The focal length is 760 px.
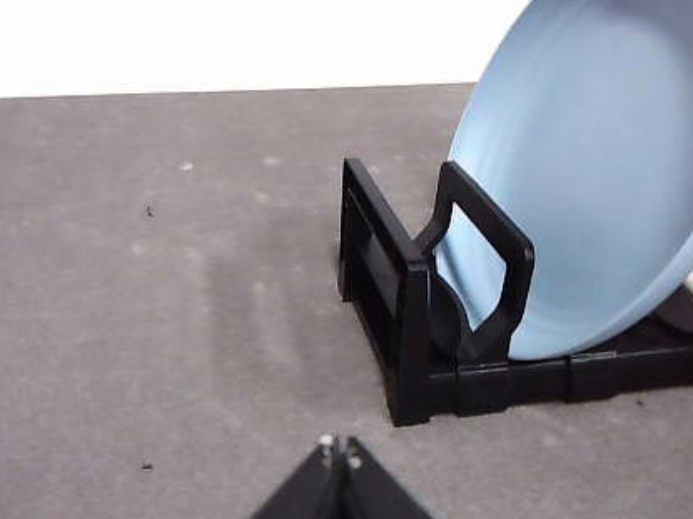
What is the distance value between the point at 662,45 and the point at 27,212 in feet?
1.255

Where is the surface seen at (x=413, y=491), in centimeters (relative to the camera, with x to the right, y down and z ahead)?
(2.6, 9.0, 28.7)

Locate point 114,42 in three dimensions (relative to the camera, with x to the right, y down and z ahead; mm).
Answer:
(-218, -203, 727)

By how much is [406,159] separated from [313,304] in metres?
0.235

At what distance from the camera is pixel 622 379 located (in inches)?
13.35

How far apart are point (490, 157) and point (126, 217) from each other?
0.771 feet

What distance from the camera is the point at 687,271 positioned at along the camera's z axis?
0.883ft

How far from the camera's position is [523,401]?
0.337 m

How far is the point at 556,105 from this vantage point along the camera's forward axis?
40.0 centimetres

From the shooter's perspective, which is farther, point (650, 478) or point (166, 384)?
point (166, 384)

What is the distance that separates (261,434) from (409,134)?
1.318 ft

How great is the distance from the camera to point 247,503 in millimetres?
279

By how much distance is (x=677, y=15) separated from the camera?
337mm

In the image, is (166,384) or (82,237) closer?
(166,384)

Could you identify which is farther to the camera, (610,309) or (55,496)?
(610,309)

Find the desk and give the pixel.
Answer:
(45, 327)

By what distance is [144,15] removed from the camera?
723 millimetres

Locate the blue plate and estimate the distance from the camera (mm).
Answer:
[620,127], 351 mm

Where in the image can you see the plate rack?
[419,334]

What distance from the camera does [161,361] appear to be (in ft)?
1.165
